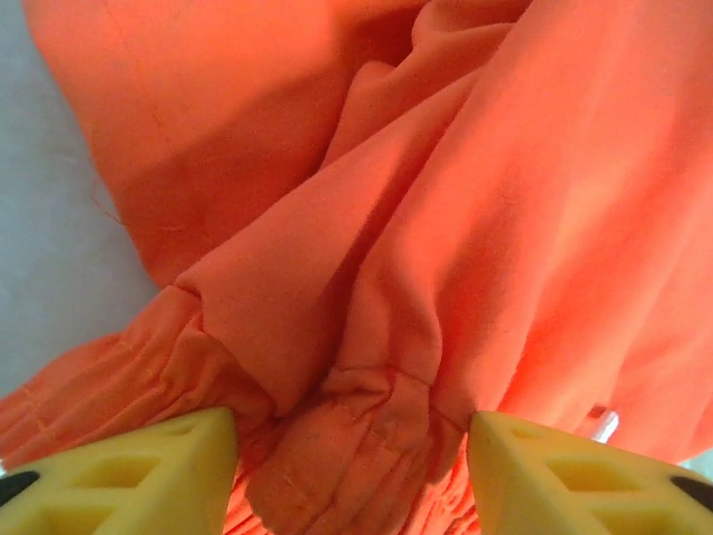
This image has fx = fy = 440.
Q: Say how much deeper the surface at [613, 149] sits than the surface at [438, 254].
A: 2.5 centimeters behind.
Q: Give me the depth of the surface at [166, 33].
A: 10.5 centimeters, roughly.
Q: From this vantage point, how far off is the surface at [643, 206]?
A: 13.0 centimeters from the camera.
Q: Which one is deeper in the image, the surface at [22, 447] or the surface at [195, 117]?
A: Probably the surface at [195, 117].
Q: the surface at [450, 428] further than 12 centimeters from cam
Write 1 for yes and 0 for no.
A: 0
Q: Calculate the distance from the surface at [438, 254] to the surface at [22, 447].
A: The distance is about 8.8 centimeters.
